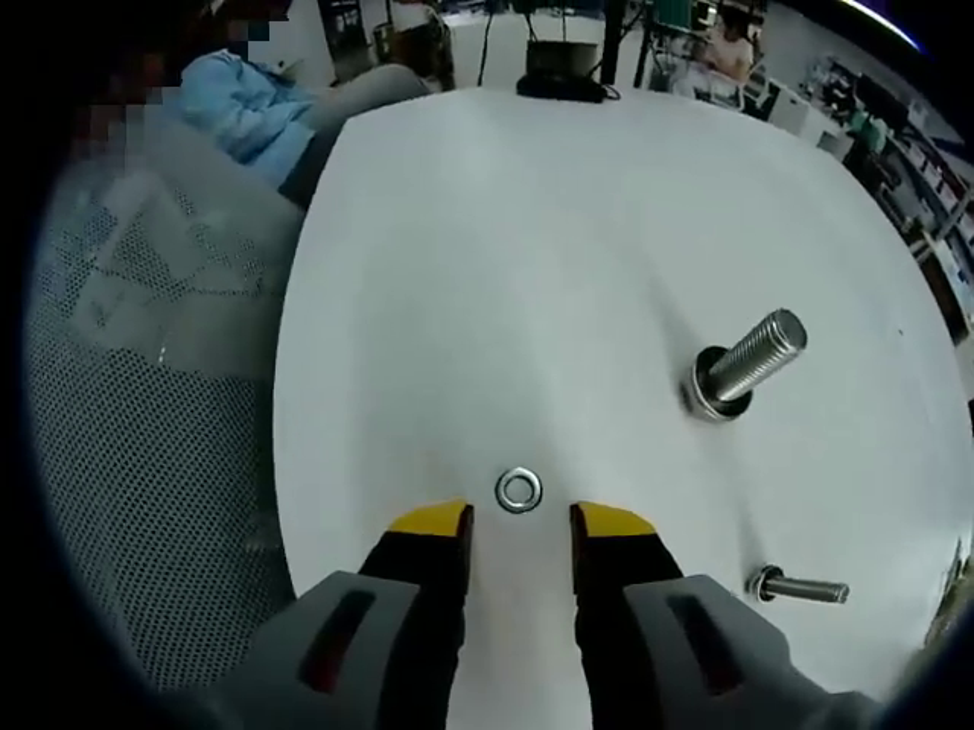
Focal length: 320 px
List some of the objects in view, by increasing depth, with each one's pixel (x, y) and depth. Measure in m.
- silver metal bolt: [720, 384], 0.120 m
- silver metal nut: [693, 393], 0.131 m

